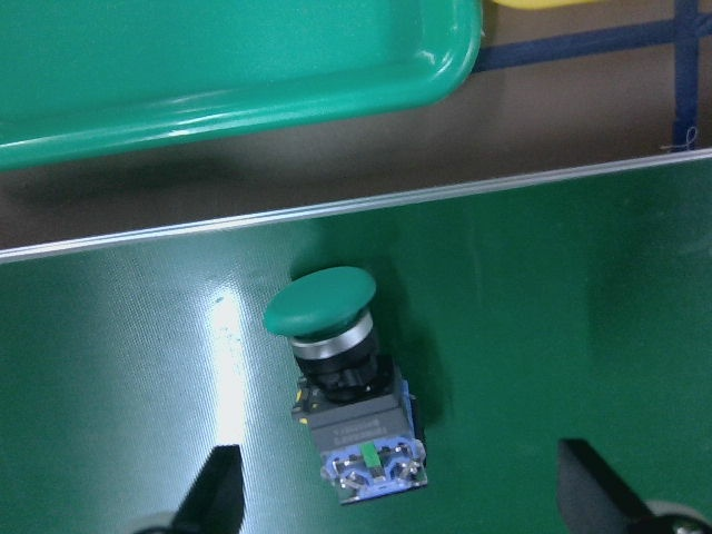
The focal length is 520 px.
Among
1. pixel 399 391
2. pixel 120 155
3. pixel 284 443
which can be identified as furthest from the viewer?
pixel 120 155

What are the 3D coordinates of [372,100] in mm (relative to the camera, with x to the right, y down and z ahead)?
(5, -65, 202)

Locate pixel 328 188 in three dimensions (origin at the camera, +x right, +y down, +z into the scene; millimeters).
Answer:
(-14, -36, 238)

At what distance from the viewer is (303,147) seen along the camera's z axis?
0.233 metres

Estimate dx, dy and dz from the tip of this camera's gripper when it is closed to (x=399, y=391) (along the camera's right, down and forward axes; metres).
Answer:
(0.003, -0.013, 0.025)

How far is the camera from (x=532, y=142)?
0.229 m

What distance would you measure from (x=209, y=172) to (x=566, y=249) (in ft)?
0.514

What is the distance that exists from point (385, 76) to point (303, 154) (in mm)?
51

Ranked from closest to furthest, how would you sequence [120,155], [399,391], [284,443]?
[399,391]
[284,443]
[120,155]

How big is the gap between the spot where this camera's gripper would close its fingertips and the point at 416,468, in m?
0.032

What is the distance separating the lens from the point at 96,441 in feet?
0.679

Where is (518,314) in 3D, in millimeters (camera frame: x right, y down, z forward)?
(59, 17, 192)

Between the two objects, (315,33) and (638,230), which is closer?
(638,230)

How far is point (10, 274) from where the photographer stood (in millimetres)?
196

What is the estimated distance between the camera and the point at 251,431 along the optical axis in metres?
0.207

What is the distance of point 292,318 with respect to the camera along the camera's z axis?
0.174 metres

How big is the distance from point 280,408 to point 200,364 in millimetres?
36

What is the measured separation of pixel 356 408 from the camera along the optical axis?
0.594 ft

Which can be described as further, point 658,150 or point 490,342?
point 658,150

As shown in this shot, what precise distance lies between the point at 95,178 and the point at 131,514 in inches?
5.89

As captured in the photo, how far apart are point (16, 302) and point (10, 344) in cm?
1.7

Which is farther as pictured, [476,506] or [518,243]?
[476,506]

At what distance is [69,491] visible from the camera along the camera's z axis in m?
0.214

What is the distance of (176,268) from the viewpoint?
19.5 cm

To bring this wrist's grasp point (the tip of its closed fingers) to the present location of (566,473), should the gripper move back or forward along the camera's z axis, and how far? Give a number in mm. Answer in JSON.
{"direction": "back", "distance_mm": 22}

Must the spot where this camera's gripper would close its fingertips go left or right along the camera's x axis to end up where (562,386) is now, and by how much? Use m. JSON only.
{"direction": "right", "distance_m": 0.065}

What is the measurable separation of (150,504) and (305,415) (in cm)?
8.8
